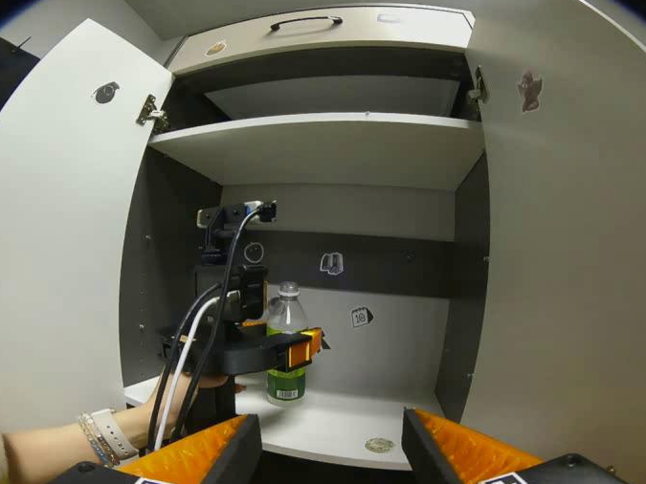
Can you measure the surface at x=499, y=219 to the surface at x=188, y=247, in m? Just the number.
0.520
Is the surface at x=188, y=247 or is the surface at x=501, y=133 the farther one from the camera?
surface at x=188, y=247
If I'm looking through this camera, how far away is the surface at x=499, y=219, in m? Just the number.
0.275
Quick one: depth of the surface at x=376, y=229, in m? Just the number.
0.602
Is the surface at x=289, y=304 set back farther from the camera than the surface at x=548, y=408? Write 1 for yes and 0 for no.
1
